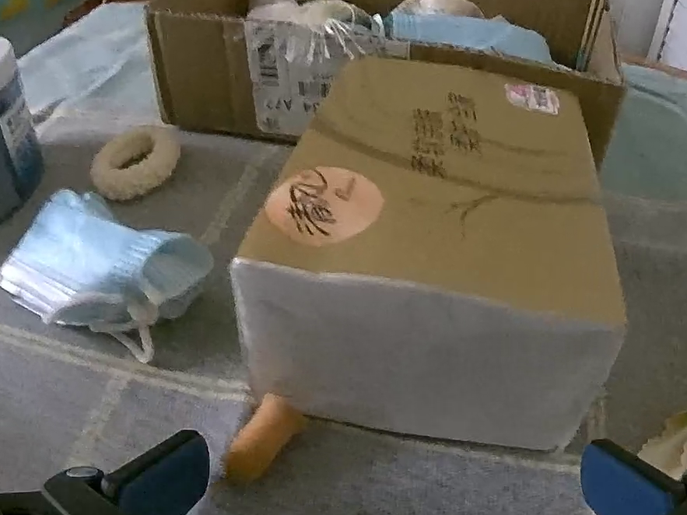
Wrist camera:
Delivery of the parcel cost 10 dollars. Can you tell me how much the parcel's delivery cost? 10 dollars
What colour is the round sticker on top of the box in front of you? The round sticker is a peachy orange.
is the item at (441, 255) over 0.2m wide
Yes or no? no
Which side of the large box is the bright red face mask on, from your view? The left, but it's light blue.
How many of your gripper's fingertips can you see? Two
